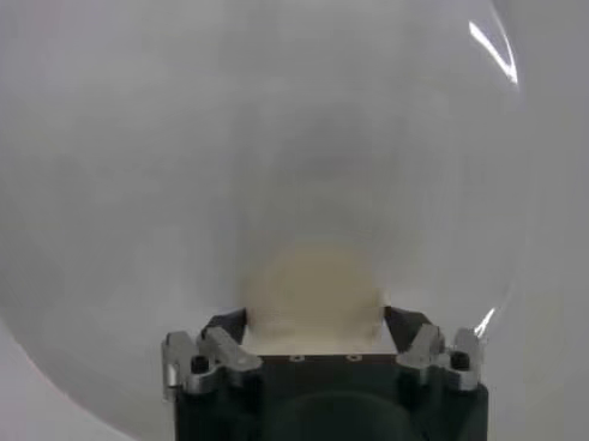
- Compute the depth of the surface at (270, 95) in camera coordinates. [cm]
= 22.2
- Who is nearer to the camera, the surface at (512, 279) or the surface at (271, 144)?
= surface at (271, 144)
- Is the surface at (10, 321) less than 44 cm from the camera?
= Yes.
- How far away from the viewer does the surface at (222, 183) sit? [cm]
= 22.0
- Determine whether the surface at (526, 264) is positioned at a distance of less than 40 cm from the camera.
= Yes.
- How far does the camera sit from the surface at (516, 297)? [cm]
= 27.7
